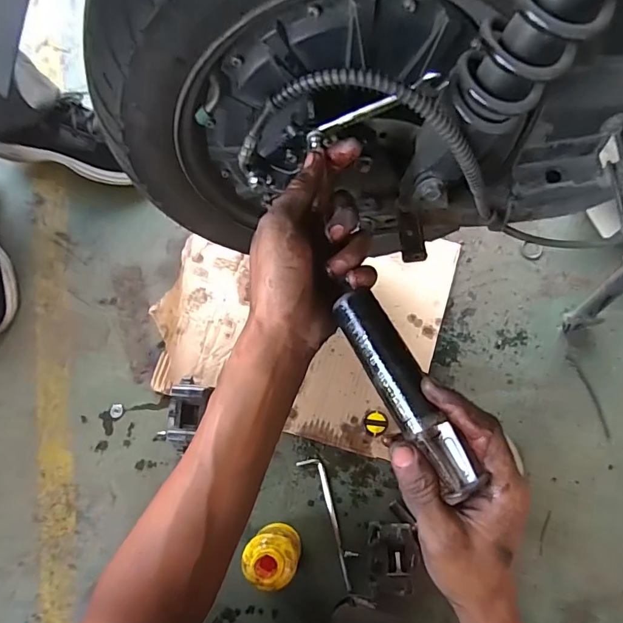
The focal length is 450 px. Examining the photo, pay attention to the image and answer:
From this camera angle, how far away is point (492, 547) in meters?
0.249

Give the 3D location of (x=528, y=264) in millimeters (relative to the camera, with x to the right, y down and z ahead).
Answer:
(341, -67, 720)

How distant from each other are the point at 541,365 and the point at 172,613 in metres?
0.599

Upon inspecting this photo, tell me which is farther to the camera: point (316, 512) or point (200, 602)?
point (316, 512)

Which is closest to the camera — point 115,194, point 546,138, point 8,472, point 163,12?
point 163,12

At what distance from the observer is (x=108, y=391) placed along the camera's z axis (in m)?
0.660

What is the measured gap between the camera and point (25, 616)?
0.556 meters

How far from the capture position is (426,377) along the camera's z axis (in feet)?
0.884

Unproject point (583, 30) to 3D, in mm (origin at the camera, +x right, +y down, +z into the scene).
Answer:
(147, -146, 269)

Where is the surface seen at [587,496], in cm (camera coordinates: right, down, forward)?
(39.2, 26.4, 59.1)

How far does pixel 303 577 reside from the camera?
22.28 inches

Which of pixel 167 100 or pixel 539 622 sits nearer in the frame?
pixel 167 100

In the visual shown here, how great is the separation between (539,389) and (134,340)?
61.2 centimetres

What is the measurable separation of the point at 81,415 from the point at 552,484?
683mm

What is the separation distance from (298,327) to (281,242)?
0.184 feet

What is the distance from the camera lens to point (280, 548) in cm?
46.2

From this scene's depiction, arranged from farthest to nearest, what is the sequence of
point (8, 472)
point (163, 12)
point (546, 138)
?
point (8, 472), point (546, 138), point (163, 12)

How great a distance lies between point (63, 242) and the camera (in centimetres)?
74.1

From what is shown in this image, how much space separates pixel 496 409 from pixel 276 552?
1.261ft

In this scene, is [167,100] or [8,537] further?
[8,537]

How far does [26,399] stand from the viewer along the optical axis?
2.163ft

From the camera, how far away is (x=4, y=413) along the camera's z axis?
2.139 feet

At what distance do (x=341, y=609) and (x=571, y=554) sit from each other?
33.1 cm
